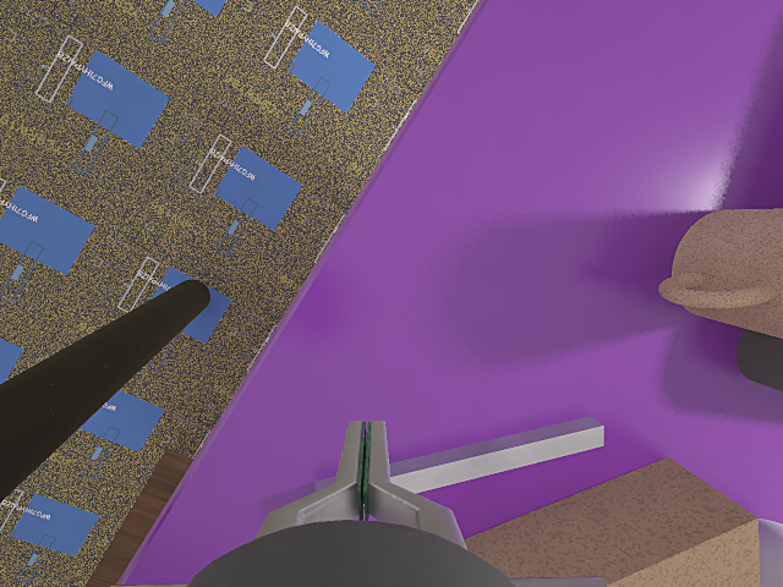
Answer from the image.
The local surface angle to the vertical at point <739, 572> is 90°.
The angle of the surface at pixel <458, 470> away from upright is 90°.
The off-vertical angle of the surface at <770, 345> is 0°.
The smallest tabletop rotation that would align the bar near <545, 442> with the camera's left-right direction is 7°.
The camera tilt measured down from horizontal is 73°.
